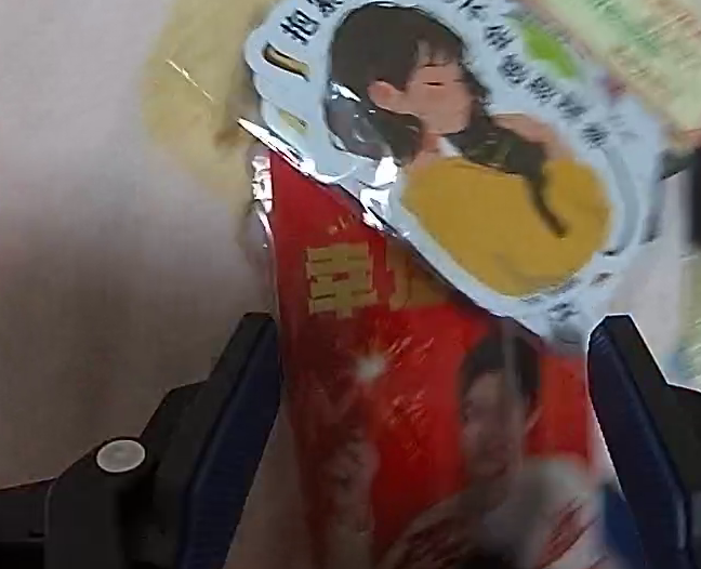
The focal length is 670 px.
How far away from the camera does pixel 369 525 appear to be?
13.9 cm

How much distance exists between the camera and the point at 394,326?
0.135 metres

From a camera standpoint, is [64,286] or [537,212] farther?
[537,212]

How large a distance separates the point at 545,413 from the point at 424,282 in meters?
0.045

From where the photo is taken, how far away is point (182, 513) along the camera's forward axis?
79 millimetres

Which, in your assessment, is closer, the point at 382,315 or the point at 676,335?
the point at 382,315

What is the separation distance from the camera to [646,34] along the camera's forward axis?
14.4 centimetres

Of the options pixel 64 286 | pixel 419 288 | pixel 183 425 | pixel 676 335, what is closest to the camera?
pixel 183 425

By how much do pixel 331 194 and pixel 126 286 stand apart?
44 mm

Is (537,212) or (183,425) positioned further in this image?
(537,212)

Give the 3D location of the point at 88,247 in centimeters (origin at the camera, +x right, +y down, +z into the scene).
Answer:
(-4.8, -0.5, 11.6)

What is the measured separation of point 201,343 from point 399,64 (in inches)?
2.72

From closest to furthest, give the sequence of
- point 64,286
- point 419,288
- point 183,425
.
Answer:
point 183,425
point 64,286
point 419,288

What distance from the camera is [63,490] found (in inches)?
3.11

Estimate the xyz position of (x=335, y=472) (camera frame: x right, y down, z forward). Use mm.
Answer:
(-4, 40, 136)

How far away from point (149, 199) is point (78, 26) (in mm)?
35

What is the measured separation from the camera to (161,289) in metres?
0.123

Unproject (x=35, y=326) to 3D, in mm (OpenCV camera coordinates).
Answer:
(-58, 10, 113)

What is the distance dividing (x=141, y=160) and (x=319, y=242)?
0.038 meters

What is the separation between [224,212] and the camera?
0.414ft

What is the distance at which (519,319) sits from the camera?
0.451 ft

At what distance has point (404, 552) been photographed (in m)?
0.142

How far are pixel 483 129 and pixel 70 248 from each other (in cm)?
8.6
